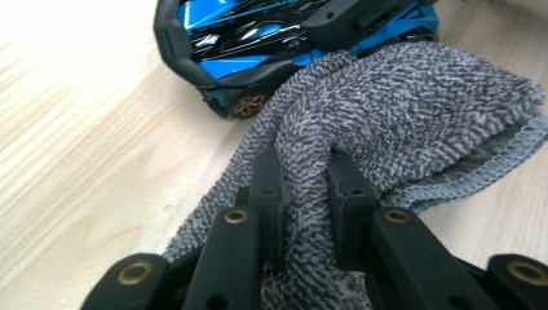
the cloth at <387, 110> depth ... 3 in
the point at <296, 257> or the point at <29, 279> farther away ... the point at <29, 279>
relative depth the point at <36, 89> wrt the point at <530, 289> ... 4 in
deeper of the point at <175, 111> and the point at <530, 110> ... the point at <175, 111>
